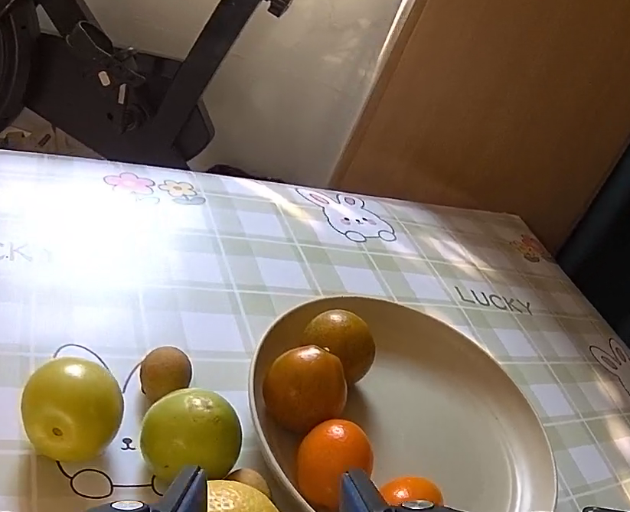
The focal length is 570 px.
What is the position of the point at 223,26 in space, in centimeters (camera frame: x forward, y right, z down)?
(92.0, -14.8, -39.7)

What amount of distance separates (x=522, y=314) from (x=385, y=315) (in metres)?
0.188

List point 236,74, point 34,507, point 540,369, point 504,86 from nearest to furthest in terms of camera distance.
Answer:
point 34,507, point 540,369, point 504,86, point 236,74

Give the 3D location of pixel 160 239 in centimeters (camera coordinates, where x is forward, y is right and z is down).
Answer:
(38.0, -10.4, -1.2)

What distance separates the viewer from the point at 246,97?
1.325 metres

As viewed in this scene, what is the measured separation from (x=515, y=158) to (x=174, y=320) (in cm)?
49.8

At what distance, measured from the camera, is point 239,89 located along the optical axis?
1.313 metres

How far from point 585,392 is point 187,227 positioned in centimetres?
34.3

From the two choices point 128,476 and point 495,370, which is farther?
point 495,370

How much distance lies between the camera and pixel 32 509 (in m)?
0.199

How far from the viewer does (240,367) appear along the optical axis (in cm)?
31.3

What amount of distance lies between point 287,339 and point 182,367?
69mm

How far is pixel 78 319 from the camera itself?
295mm

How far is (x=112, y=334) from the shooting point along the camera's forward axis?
11.68 inches

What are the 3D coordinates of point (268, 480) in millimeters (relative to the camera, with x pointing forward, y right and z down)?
(258, -22, 106)

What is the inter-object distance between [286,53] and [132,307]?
1.085 meters

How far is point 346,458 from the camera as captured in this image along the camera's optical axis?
0.245m

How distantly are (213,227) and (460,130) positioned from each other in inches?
14.52

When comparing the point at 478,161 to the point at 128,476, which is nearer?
the point at 128,476

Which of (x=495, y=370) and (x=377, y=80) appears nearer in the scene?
(x=495, y=370)

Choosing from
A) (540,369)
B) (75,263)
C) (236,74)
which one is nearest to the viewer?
(75,263)

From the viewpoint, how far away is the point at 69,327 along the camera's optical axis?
0.288 meters

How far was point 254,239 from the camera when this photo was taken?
0.423 meters
